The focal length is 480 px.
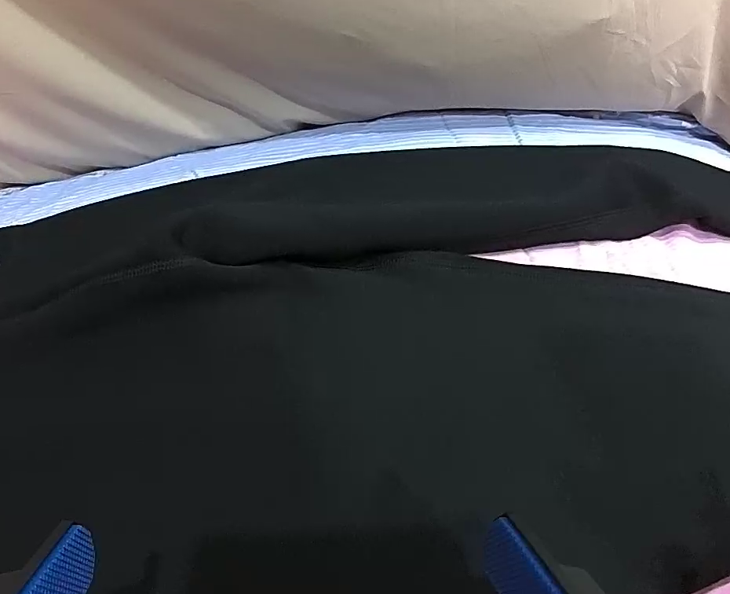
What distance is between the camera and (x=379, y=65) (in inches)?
15.88

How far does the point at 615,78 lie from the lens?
16.77 inches

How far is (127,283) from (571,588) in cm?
23.9

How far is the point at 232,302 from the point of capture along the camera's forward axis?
24.1 cm

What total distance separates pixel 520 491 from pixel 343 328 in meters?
0.110

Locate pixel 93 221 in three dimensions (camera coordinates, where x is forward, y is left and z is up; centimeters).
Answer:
(34.2, 21.2, 6.8)

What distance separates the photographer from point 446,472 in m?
0.171

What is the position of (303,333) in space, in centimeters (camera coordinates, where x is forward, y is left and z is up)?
(22.7, 2.9, -1.7)

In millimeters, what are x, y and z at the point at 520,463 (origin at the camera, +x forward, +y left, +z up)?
(174, -62, -61)

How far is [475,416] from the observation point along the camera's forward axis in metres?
0.191

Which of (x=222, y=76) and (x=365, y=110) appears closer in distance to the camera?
(x=222, y=76)

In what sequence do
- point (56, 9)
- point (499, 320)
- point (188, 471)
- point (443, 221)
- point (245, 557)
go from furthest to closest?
point (56, 9) > point (443, 221) > point (499, 320) > point (188, 471) > point (245, 557)

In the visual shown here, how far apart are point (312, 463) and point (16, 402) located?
0.159m

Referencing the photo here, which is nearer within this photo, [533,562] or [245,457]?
[533,562]

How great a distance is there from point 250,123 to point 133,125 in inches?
4.77

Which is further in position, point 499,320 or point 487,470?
point 499,320

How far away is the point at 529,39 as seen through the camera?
378 millimetres

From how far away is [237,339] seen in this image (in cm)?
22.3

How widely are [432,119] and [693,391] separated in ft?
1.220

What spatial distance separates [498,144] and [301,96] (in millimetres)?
193

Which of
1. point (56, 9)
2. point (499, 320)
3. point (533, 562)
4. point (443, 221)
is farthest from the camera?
point (56, 9)

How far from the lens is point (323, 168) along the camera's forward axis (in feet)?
1.248

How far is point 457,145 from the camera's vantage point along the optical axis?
1.465 feet
